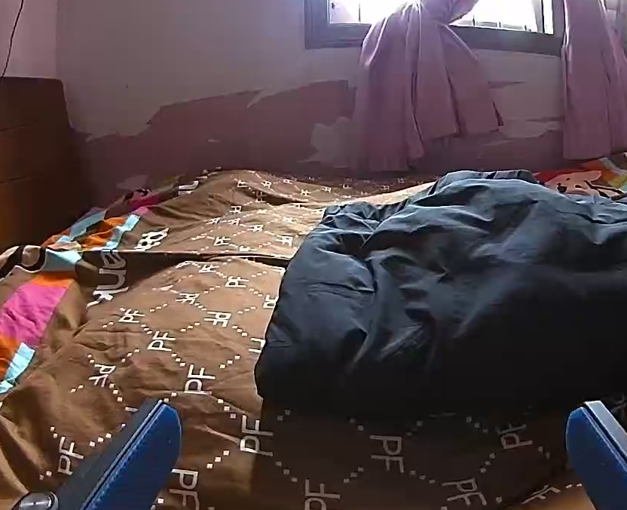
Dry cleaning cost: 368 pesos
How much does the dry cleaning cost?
The dry cleaning costs 368 pesos.
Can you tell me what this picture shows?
It shows a dark, puffy piece of clothing lying on a bed with a brown printed cover, seen from between two blue gripper fingers.
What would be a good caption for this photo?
A dark padded garment rests on a brown patterned bed in a sunlit room.
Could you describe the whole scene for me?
A bed with a brown cover printed with letters and dotted lines fills most of the view, and a dark padded garment lies on top of it. Behind it is a wall with worn, patchy paint and a bright window with pink curtains, one of them tied in a knot. Two blue gripper fingers reach in from the bottom corners.
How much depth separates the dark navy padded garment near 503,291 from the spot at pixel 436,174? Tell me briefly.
109 centimetres behind.
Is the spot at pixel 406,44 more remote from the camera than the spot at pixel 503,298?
Yes.
